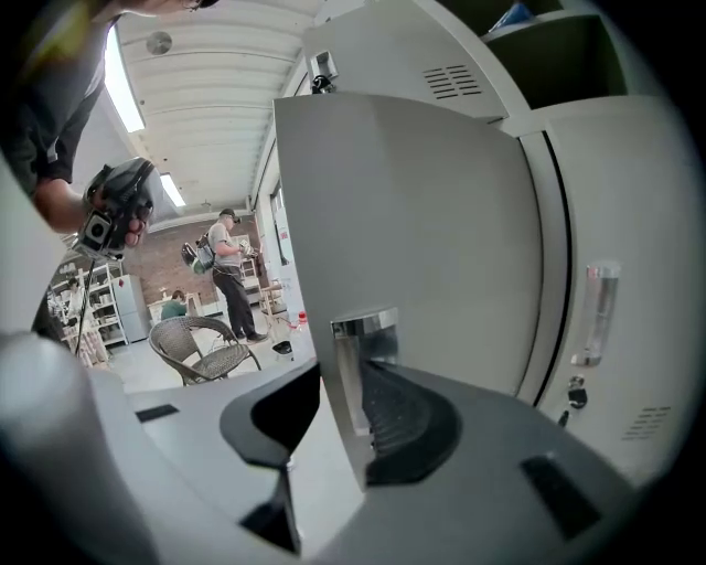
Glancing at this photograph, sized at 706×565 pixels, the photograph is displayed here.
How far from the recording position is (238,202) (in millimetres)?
3907

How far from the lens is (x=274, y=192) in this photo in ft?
11.510

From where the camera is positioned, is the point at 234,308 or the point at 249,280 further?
the point at 249,280

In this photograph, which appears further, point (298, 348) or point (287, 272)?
point (287, 272)

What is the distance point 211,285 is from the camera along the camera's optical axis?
12.085 feet

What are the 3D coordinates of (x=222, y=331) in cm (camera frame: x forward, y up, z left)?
(102.1, -36.3, 88.7)

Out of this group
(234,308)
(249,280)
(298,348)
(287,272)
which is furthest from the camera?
(249,280)

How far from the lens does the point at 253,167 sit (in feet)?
8.804

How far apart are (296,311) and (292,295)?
0.498 ft

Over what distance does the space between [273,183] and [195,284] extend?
125.30 inches

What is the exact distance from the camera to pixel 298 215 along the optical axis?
90mm

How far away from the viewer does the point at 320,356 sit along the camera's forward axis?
0.096 meters

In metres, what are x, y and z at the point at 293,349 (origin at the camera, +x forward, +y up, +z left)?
(1.088, -0.472, 0.357)

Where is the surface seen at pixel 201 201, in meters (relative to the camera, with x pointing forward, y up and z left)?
(3.074, 1.945, 3.494)

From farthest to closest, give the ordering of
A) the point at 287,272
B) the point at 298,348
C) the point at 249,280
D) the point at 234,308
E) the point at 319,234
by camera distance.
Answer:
1. the point at 249,280
2. the point at 234,308
3. the point at 287,272
4. the point at 298,348
5. the point at 319,234

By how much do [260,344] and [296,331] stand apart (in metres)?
1.116

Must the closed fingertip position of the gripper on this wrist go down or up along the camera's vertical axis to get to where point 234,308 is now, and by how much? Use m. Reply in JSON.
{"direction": "down", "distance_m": 0.282}

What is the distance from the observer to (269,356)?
59.25 inches

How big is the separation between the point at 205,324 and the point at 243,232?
3945 mm

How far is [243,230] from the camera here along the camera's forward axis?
13.320 feet

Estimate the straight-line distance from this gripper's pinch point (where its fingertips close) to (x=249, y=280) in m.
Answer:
4.823

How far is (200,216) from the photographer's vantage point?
10.671 ft

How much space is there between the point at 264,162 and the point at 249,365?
125.91 inches

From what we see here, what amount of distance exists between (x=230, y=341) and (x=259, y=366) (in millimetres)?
287

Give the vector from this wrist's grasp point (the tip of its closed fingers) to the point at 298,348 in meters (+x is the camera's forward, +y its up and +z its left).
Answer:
(0.951, -0.396, 0.308)
